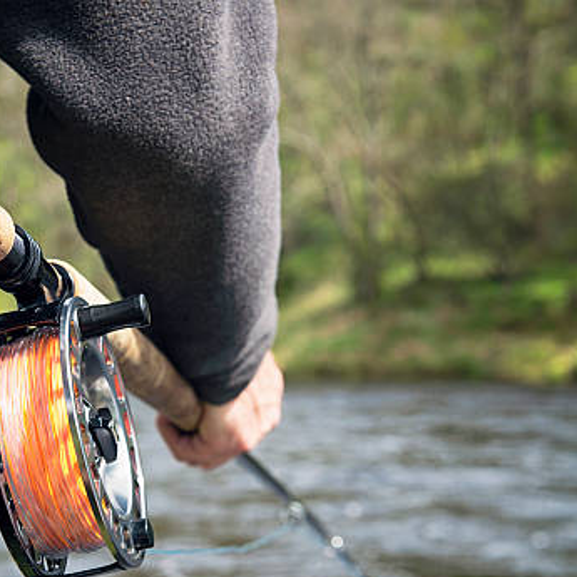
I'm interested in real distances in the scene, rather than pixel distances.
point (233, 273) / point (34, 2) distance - 15.9 cm
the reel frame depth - 59.2 cm
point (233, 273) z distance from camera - 66.7 cm
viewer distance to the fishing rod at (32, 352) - 60.4 cm
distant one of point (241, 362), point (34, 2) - point (241, 362)
